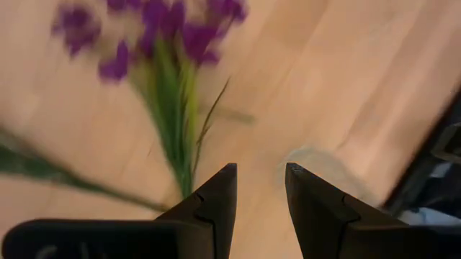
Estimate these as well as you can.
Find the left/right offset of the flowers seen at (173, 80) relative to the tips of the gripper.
left 6.8 centimetres

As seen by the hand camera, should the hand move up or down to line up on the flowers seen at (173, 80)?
up

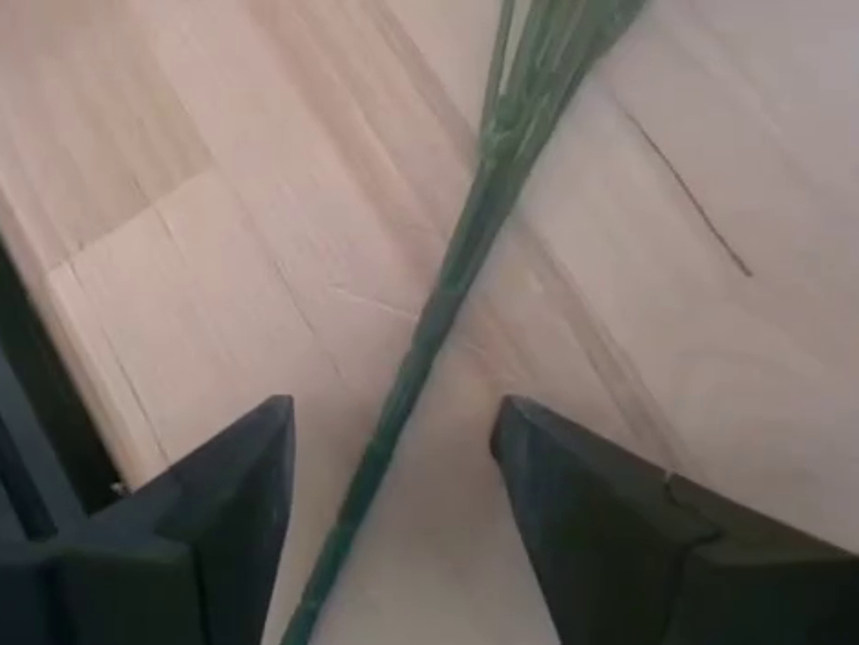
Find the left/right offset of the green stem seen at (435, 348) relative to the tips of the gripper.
right 0.5 centimetres

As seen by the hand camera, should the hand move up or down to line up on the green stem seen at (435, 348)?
up

